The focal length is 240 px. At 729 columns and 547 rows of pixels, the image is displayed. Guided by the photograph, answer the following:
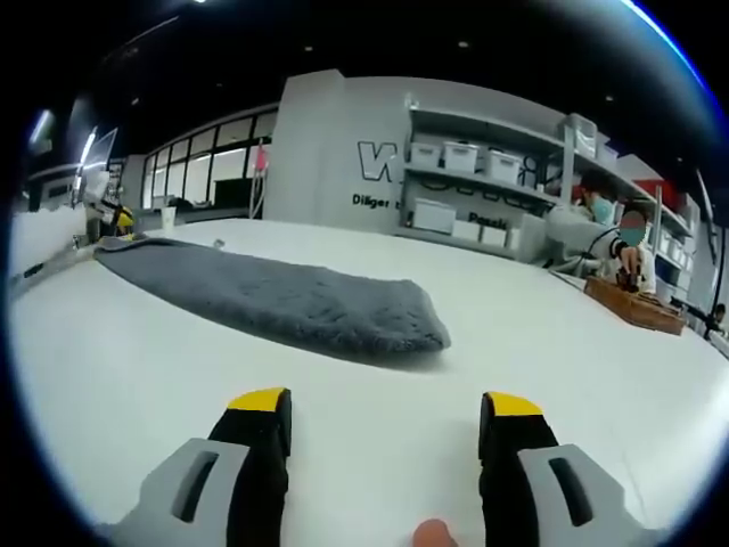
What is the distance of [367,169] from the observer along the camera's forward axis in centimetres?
249.6

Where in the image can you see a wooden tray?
[638,305]

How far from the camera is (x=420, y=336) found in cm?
17.6

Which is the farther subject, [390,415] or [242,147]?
[242,147]

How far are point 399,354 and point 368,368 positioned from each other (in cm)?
3.1

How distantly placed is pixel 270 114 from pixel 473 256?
4.113 m

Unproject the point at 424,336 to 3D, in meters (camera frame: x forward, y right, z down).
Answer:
(0.177, 0.036, 0.040)

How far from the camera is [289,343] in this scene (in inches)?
6.95

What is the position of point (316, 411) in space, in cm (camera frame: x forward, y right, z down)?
(11.3, -3.2, 6.8)

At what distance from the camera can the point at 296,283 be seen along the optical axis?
262 mm

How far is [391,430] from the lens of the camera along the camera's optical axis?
10.8 cm

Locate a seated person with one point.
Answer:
(592, 239)

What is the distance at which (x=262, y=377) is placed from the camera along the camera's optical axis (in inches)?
5.09

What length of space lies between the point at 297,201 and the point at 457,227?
73.14 inches

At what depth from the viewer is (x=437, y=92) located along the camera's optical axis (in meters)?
2.069

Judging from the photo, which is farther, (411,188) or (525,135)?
(411,188)

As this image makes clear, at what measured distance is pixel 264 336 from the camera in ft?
0.585

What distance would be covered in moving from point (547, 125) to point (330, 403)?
3.321 m

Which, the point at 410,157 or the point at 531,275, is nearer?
the point at 531,275
